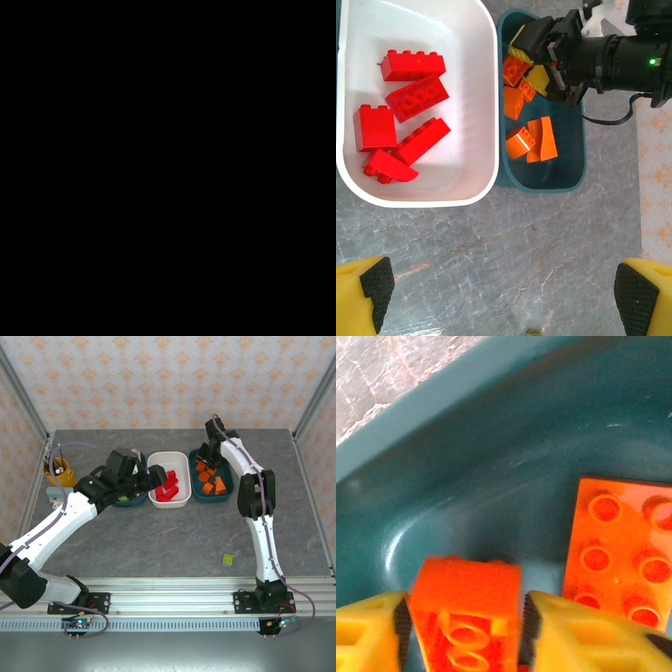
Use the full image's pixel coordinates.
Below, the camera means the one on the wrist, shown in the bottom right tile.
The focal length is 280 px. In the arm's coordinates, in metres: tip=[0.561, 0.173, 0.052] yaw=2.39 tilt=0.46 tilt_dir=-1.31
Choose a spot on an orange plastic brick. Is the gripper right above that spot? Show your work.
Orange plastic brick: pixel (463, 590)
Spot straight below the gripper: (467, 603)
Error right in the picture ≈ 0.001 m
Error up in the picture ≈ 0.008 m
Picture right, in the arm's axes = (cos(yaw), sin(yaw)) = (cos(2.39), sin(2.39)) = (-0.731, 0.683)
Picture up, in the arm's axes = (-sin(yaw), cos(yaw)) = (-0.683, -0.731)
Move = error right × picture right + error up × picture up = 0.001 × (-0.731, 0.683) + 0.008 × (-0.683, -0.731) = (-0.006, -0.005) m
Target = tip + move = (0.561, 0.173) + (-0.006, -0.005) = (0.555, 0.168) m
Distance to move = √((-0.006)² + (-0.005)²) = 0.008 m
Lined up (within 0.02 m)? 0.008 < 0.02, so yes
